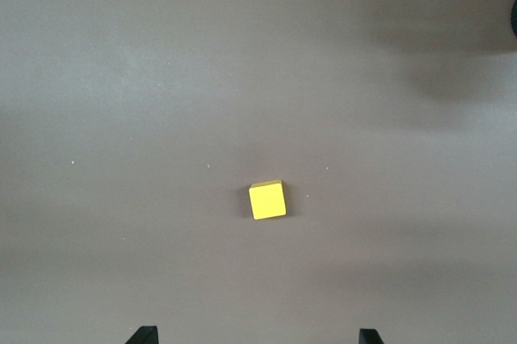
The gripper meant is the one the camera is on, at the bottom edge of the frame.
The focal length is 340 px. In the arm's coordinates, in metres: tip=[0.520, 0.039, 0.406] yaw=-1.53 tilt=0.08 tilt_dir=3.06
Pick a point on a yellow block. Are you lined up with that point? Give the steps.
Yellow block: pixel (267, 196)
Where the gripper would land: (277, 206)
Gap right in the picture ≈ -0.014 m
Gap up in the picture ≈ 0.016 m
Picture right, in the arm's axes = (cos(yaw), sin(yaw)) = (cos(-1.53), sin(-1.53)) = (0.041, -0.999)
Picture up, in the arm's axes = (-sin(yaw), cos(yaw)) = (0.999, 0.041)
Move = gap right × picture right + gap up × picture up = -0.014 × (0.041, -0.999) + 0.016 × (0.999, 0.041) = (0.015, 0.015) m
New position = tip + move = (0.520, 0.039) + (0.015, 0.015) = (0.535, 0.054) m
Distance to move = √(0.015² + 0.015²) = 0.021 m
Lined up (within 0.02 m)? 0.021 ≥ 0.02, so no
